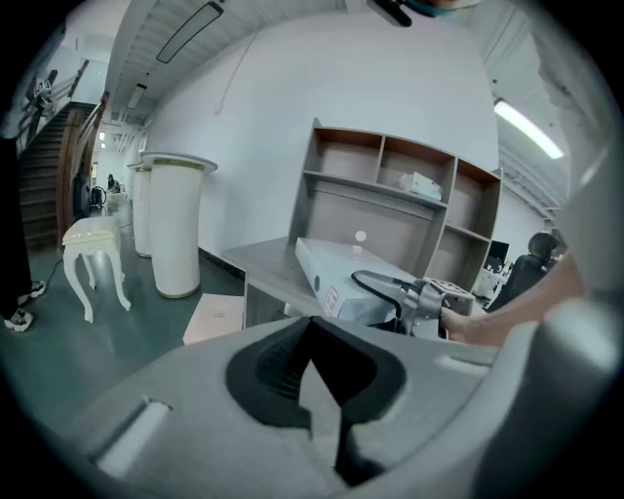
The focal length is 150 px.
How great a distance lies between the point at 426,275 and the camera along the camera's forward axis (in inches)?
19.90

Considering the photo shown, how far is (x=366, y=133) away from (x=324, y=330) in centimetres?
69.3

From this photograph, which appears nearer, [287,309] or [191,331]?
[191,331]

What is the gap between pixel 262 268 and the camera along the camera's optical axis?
1.261 ft

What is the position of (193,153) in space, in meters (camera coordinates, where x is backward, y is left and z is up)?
(-1.027, 1.125, 0.894)

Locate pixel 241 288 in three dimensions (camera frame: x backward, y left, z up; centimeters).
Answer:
(-93.5, 48.8, -28.4)

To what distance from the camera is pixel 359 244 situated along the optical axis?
0.706 meters

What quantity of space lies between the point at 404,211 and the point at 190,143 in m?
1.898

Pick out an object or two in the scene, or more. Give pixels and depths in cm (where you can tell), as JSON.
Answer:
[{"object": "white stool", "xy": [91, 235]}, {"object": "small box", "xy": [419, 185], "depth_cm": 46.5}, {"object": "flat carton", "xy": [216, 317], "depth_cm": 58.4}, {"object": "grey desk", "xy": [255, 261], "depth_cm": 41.3}, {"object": "white column", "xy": [175, 229], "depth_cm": 58.2}]

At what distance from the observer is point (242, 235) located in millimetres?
954

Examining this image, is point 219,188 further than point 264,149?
Yes

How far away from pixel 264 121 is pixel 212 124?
63.6 centimetres

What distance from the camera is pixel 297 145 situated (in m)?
0.716

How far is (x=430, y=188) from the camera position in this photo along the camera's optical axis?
0.461 meters

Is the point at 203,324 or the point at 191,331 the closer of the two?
the point at 191,331

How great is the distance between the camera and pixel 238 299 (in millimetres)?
748

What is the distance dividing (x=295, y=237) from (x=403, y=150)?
0.647 m

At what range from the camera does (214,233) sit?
1056 mm
